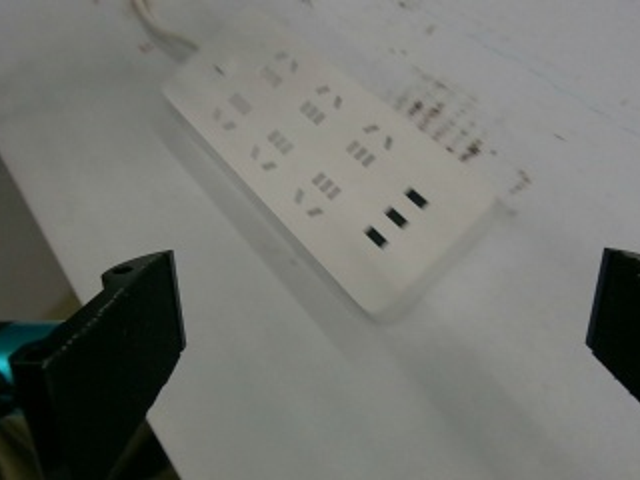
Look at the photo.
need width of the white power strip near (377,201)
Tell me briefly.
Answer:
Probably around 8.3 centimetres.
